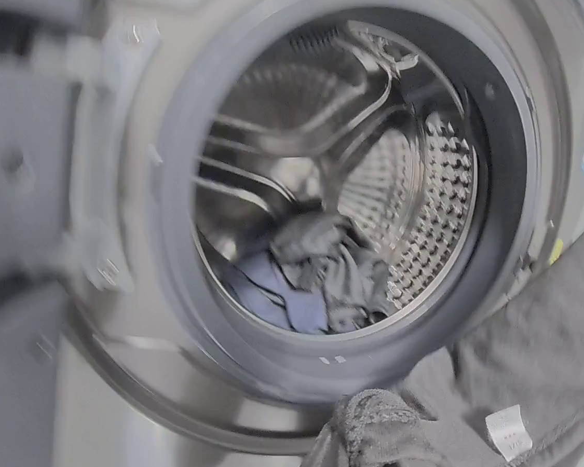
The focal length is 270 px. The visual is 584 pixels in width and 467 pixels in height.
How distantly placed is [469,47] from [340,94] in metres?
0.300

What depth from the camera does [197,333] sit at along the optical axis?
0.161 metres

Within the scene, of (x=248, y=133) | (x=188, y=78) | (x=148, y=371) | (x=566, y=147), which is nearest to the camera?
(x=188, y=78)

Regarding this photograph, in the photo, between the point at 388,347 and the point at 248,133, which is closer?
the point at 388,347

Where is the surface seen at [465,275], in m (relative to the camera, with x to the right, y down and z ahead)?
(0.199, 0.045, 0.268)

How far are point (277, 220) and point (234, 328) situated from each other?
27.4 centimetres

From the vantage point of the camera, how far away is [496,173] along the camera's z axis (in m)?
0.231

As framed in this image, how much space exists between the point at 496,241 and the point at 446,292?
8.6cm

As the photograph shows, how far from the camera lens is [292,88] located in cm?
41.4

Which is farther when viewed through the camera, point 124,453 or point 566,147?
point 566,147

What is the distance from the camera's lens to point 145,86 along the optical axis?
4.72 inches

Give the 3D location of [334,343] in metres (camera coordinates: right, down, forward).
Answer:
(0.044, 0.120, 0.278)

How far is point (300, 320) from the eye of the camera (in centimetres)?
31.0

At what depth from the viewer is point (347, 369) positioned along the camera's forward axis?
239 millimetres

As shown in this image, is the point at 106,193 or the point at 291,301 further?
the point at 291,301

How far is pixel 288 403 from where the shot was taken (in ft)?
0.646

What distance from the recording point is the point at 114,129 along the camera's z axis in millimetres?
121

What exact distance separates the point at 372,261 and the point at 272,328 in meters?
0.173

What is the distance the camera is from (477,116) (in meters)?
0.219

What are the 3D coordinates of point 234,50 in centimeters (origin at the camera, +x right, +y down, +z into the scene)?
(-3.1, -8.9, 12.2)

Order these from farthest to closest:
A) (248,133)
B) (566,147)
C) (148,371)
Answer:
(248,133), (566,147), (148,371)

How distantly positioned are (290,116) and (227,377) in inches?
14.70

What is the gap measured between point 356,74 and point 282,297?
38.9 cm
